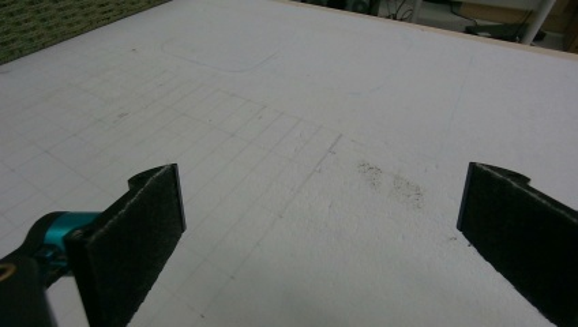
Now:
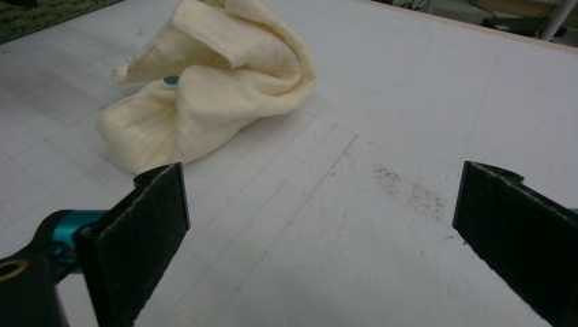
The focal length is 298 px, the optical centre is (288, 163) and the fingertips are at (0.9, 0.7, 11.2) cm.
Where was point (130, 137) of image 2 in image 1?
[126, 144]
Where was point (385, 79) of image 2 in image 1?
[366, 83]
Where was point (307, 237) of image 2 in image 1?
[296, 228]
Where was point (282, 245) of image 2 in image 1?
[273, 236]
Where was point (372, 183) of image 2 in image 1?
[356, 176]
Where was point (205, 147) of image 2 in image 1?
[198, 151]
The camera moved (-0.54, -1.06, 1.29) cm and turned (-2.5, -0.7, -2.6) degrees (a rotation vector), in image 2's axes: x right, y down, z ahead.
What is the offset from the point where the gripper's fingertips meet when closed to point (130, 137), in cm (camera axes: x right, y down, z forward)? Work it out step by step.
Same point in image 1: (126, 144)
Lens distortion: small
With the camera's turn undone = (126, 144) rotated by (2.5, 0.7, 2.6) degrees = (131, 124)
Shift in y = 124 - 137 = -13 px
Pixels from centre = 124 - 163 = -39 px
Depth = (focal length · move down - pixels from centre · move ahead) / shift = (298 · (-1.06) - (-39) · 1.29) / (-13) = (-315.88 - (-50.31)) / (-13) = -265.57 / (-13) = 20.4 cm
Right of the camera = (x - centre x) · depth / focal length = (130 - 288) · 20.4 / 298 = -10.8 cm
Down from the camera = (y - centre y) · depth / focal length = (137 - 163) · 20.4 / 298 = -1.8 cm
From the fingertips = (right, down, depth) - fingertips = (-10.8, -1.8, 20.4) - (0.9, 0.7, 11.2) = (-11.7, -2.5, 9.2) cm
Is that point where the fingertips would close? no
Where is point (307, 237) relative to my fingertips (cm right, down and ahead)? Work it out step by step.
Same point in image 1: (296, 228)
Lens distortion: small
With the camera's turn undone = (296, 228) rotated by (2.5, 0.7, 2.6) degrees = (297, 215)
Shift in y = 215 - 237 = -22 px
Pixels from centre = 215 - 163 = 52 px
Depth = (focal length · move down - pixels from centre · move ahead) / shift = (298 · (-1.06) - 52 · 1.29) / (-22) = (-315.88 - 67.08) / (-22) = -382.96 / (-22) = 17.4 cm
Right of the camera = (x - centre x) · depth / focal length = (307 - 288) · 17.4 / 298 = 1.1 cm
Down from the camera = (y - centre y) · depth / focal length = (237 - 163) · 17.4 / 298 = 4.3 cm
From the fingertips = (right, down, depth) - fingertips = (1.1, 4.3, 17.4) - (0.9, 0.7, 11.2) = (0.2, 3.6, 6.2) cm
Is that point where the fingertips would close? no
